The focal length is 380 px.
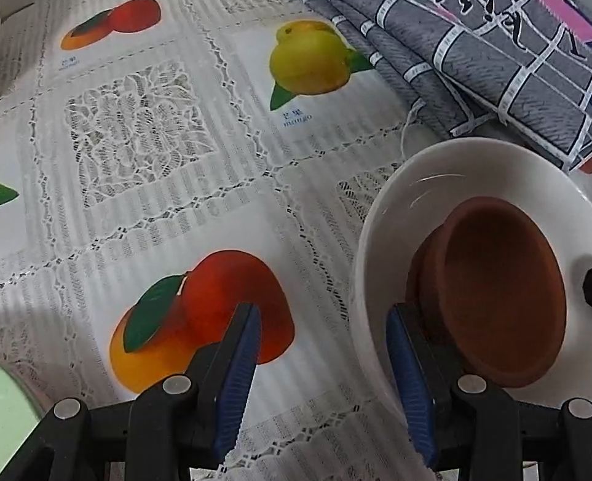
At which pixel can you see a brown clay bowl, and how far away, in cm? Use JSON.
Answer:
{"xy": [499, 294], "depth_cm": 12.2}

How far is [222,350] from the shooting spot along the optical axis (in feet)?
0.306

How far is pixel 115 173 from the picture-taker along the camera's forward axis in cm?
18.3

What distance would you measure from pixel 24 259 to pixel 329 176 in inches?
6.60

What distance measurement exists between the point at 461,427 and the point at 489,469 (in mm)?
15

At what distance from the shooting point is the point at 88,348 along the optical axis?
14.9 cm

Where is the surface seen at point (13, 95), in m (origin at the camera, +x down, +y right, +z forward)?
(-0.098, -0.206, 0.200)

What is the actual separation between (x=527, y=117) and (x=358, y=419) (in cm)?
15.9

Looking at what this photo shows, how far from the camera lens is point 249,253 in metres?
0.171

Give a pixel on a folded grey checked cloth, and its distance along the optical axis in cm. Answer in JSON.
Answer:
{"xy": [490, 48], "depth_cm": 15.9}

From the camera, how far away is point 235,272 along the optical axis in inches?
6.57

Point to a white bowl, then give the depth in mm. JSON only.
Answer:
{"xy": [453, 184], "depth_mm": 134}

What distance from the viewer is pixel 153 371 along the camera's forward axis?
0.148 m

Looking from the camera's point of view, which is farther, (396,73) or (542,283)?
(396,73)

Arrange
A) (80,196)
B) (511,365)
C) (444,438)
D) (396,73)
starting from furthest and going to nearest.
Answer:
(396,73), (80,196), (511,365), (444,438)

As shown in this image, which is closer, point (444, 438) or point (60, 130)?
point (444, 438)

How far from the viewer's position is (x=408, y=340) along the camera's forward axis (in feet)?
0.297

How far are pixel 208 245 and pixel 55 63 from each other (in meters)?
0.191

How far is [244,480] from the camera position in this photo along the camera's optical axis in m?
0.135

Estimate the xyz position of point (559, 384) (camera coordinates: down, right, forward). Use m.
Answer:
(0.060, 0.103, 0.116)
